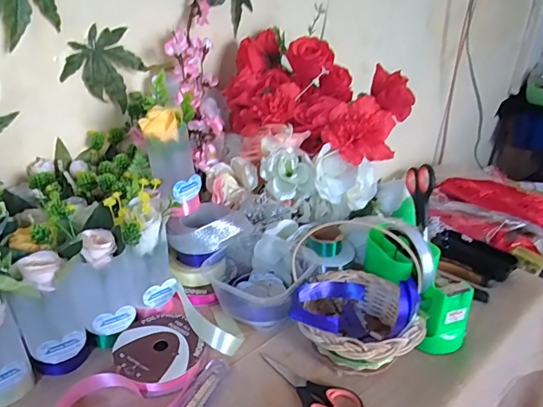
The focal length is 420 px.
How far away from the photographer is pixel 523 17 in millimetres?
1535

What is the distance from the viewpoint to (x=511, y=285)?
0.55 m

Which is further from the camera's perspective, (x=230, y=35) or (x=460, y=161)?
(x=460, y=161)

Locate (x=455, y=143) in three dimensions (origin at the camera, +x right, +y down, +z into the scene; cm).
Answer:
(59.1, -19.4, 136.4)

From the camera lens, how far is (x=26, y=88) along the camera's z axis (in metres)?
0.52

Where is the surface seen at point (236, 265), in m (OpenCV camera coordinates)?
(-0.047, 0.085, 0.577)

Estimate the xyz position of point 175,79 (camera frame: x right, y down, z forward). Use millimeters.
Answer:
(-138, -178, 606)

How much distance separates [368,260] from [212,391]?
0.24 metres

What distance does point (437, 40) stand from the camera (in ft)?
3.76

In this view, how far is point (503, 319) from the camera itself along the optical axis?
50.4cm

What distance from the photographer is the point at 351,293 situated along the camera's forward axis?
1.445ft

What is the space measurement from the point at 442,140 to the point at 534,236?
532 mm

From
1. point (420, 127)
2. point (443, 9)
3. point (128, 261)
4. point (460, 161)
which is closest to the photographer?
point (128, 261)

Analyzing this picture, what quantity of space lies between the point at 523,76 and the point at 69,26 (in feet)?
5.40

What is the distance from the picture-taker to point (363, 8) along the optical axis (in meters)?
0.91

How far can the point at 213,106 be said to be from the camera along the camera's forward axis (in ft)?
2.11

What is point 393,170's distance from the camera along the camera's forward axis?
4.235 feet

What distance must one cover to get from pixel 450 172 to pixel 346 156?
28.87 inches

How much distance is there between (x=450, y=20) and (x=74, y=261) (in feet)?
3.74

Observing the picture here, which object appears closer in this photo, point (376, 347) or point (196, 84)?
point (376, 347)

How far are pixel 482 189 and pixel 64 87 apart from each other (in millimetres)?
923

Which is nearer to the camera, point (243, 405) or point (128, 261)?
point (243, 405)

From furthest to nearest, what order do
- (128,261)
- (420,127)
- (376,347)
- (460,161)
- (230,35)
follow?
(460,161) → (420,127) → (230,35) → (128,261) → (376,347)
